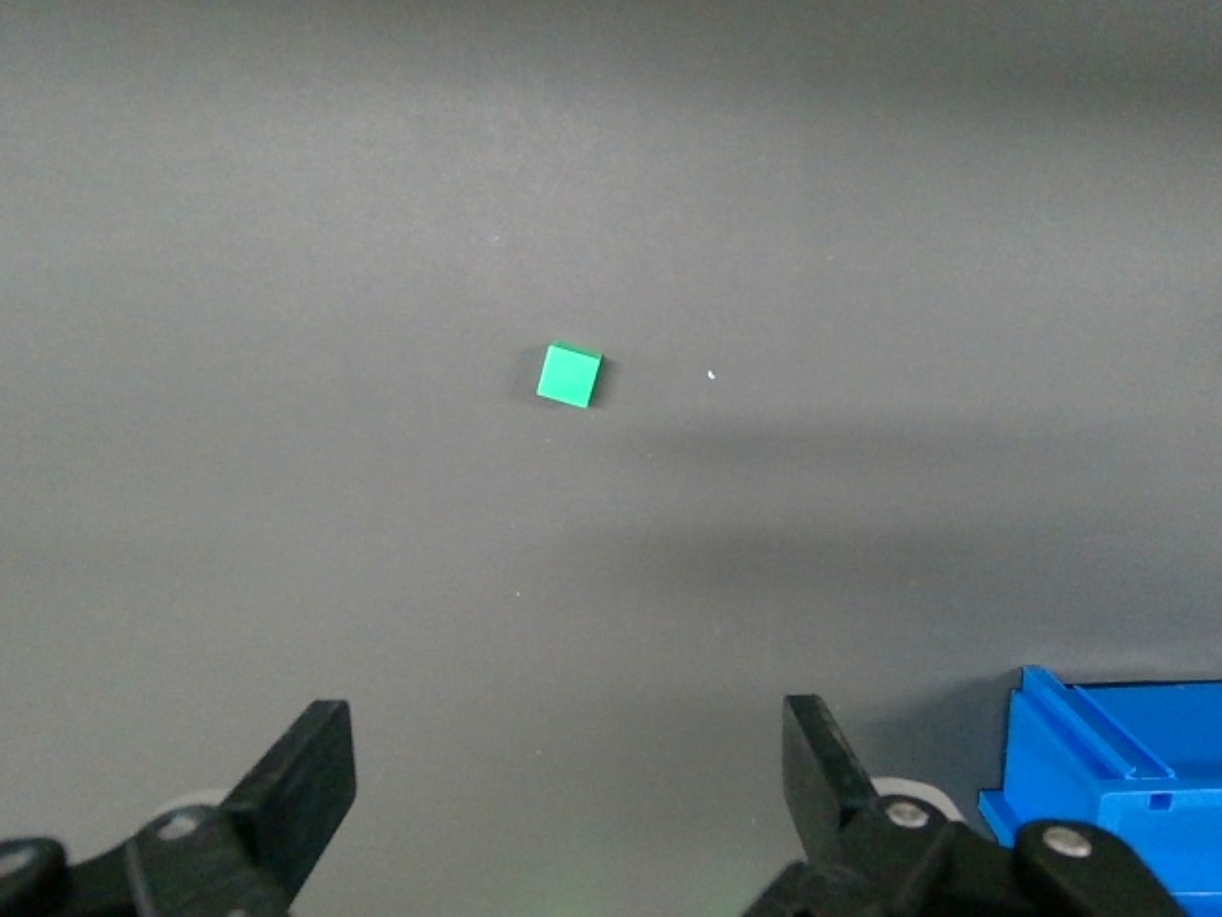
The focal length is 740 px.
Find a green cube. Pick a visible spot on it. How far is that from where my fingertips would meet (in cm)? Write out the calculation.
Where the fingertips would meet: at (570, 746), depth ≈ 16.4 cm
Green cube: at (569, 367), depth ≈ 50.7 cm
Forward = object depth - fingertip depth = 50.7 - 16.4 = 34.3 cm
Right of the fingertips ≈ -2.2 cm
Down from the fingertips ≈ -13.0 cm
Distance = √(forward² + right² + down²) = √(34.3² + (-2.2)² + (-13.0)²) = 36.7 cm
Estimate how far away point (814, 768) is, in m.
0.124
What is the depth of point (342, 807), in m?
0.144
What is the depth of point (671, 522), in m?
0.566
